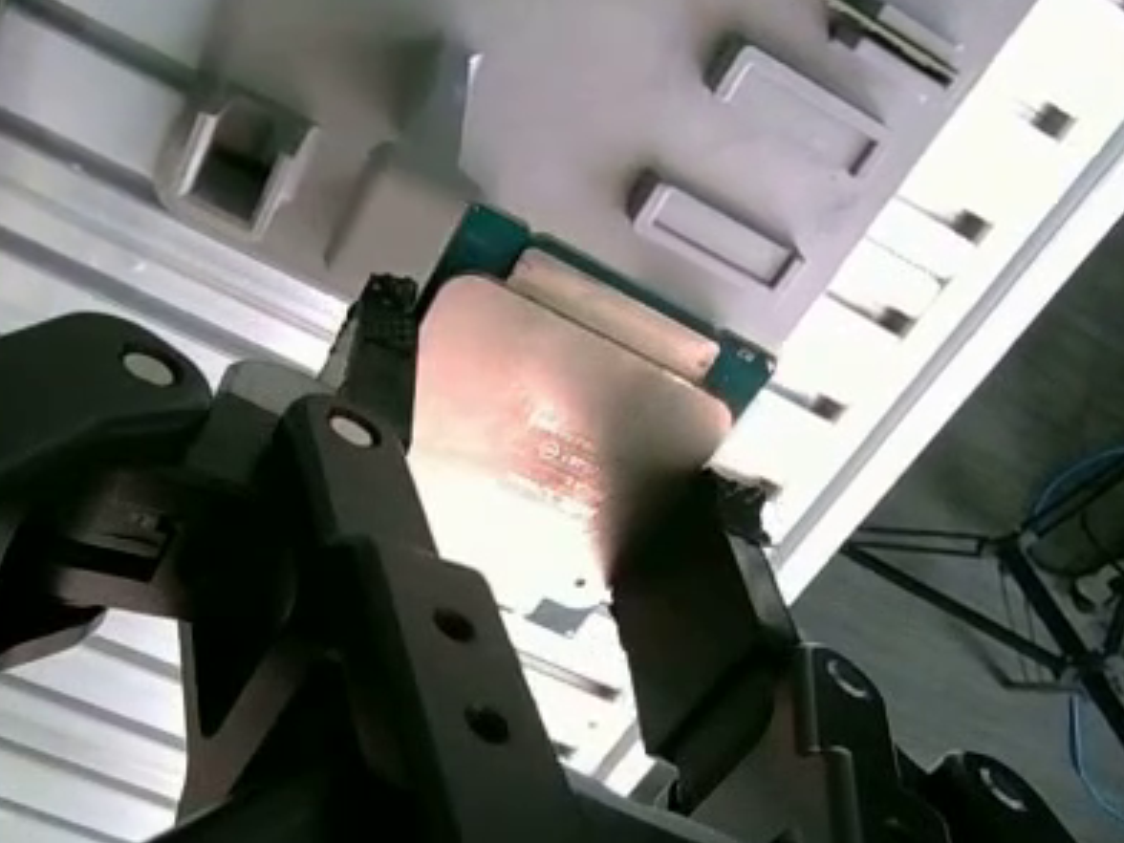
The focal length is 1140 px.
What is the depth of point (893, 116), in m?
0.357
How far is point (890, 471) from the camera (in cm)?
43.8
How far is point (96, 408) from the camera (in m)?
0.096
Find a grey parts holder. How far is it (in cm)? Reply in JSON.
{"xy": [686, 53], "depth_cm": 34.9}
